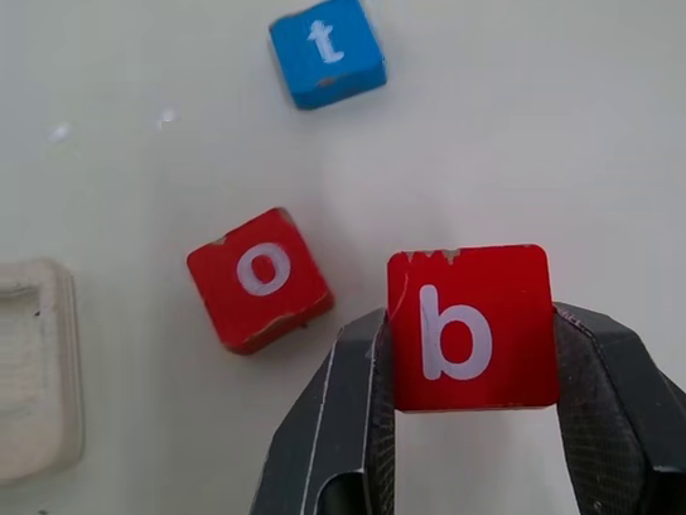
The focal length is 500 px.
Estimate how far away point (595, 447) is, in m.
0.073
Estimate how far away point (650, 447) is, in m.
0.060
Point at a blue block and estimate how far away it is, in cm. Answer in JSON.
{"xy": [325, 47], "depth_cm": 15.6}
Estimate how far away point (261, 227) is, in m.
0.133
